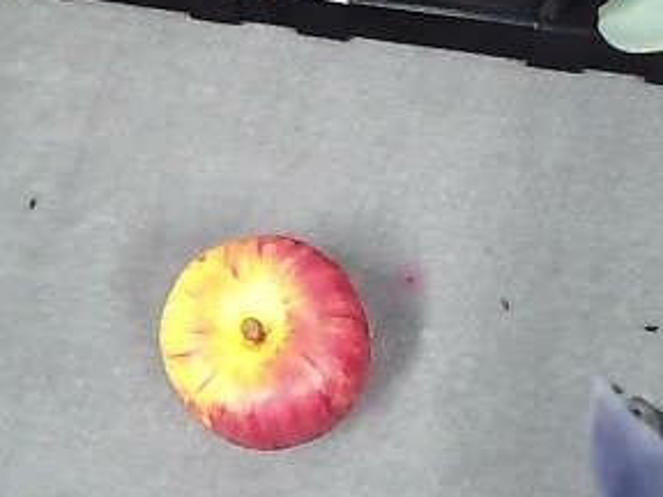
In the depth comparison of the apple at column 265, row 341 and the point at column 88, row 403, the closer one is the apple at column 265, row 341.
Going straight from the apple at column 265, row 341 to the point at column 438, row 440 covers 8.4cm.
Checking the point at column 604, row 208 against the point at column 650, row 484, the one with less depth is the point at column 650, row 484.
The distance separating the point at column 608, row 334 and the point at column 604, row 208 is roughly 5.3cm.
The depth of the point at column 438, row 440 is 38.2cm.
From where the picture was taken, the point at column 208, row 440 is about 38.3cm away.
